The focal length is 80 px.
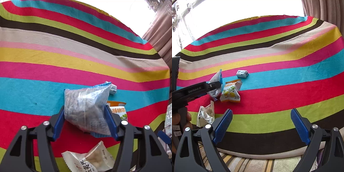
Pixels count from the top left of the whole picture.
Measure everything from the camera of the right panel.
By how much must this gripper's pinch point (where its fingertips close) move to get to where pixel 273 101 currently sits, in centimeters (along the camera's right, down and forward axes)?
(2.8, -0.5, 5.4)

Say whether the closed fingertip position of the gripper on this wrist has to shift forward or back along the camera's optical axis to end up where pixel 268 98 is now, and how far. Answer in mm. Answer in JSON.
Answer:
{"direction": "forward", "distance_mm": 62}

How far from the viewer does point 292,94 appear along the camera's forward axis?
0.182 metres

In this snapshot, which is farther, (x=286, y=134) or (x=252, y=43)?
(x=252, y=43)

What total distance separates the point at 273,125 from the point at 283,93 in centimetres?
8.0

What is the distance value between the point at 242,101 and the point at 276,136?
4.52 inches

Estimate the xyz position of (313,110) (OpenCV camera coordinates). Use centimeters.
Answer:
(12.3, 5.5, 14.5)

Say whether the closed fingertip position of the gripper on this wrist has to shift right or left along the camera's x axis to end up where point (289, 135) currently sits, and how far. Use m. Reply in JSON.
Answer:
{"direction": "right", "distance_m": 0.053}

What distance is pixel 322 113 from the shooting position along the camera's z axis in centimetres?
13.3

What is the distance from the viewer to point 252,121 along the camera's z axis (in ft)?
0.528

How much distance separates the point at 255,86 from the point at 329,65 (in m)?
0.254

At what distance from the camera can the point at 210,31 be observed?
1.427 feet

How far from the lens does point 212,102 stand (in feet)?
0.585

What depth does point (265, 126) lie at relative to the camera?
0.149 metres

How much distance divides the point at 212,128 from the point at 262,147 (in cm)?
10.6

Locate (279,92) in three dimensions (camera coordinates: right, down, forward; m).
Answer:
(0.051, 0.017, 0.193)

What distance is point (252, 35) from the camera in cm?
40.8

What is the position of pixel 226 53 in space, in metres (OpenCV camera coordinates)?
(-0.165, -0.166, 0.375)

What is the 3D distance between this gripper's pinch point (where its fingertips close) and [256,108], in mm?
53

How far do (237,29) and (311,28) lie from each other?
1.394 feet

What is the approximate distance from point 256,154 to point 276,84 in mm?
172

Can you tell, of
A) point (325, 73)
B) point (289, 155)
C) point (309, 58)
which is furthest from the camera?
point (309, 58)

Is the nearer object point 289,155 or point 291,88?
point 289,155

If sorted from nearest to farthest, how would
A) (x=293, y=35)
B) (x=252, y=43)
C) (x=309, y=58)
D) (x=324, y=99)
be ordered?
(x=324, y=99), (x=309, y=58), (x=293, y=35), (x=252, y=43)

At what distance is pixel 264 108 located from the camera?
0.175m

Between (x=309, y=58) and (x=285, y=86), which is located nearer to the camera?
(x=285, y=86)

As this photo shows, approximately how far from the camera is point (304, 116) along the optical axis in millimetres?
143
